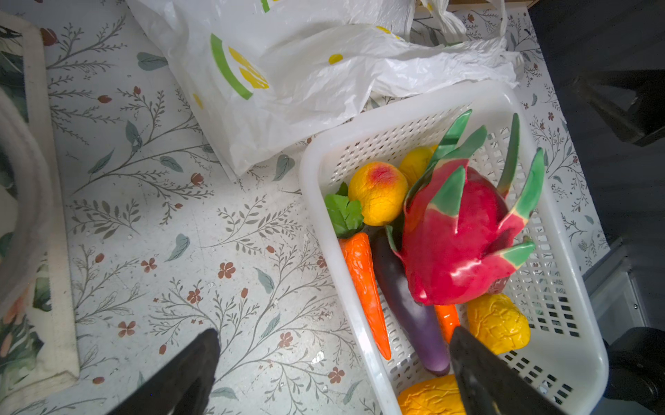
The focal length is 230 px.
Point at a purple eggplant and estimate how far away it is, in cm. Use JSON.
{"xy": [416, 316], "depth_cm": 25.2}
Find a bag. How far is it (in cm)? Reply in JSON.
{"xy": [262, 78], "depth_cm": 20.2}
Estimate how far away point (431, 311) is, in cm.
25.9
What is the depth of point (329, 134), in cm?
18.3
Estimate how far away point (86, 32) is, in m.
0.220
